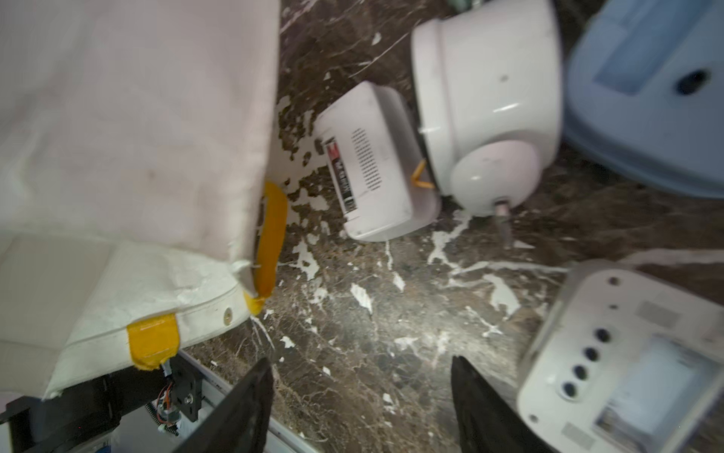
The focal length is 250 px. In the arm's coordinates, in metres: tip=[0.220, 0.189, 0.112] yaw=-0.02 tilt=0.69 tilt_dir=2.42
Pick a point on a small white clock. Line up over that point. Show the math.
Small white clock: pixel (371, 164)
Going straight down, the gripper lands at: (439, 297)
Error right in the picture ≈ -0.035 m
Error up in the picture ≈ 0.086 m
Picture right, in the arm's axes = (cos(yaw), sin(yaw)) = (cos(-0.02), sin(-0.02)) = (1.000, -0.020)
Picture up, in the arm's axes = (-sin(yaw), cos(yaw)) = (0.020, 1.000)
Move = error right × picture right + error up × picture up = -0.035 × (1.000, -0.020) + 0.086 × (0.020, 1.000) = (-0.033, 0.087) m
New position = tip + move = (0.220, 0.189) + (-0.033, 0.087) = (0.187, 0.276) m
Length of the move = √((-0.033)² + 0.087²) = 0.093 m
Lined up to begin with (within 0.02 m)? 0.093 ≥ 0.02, so no
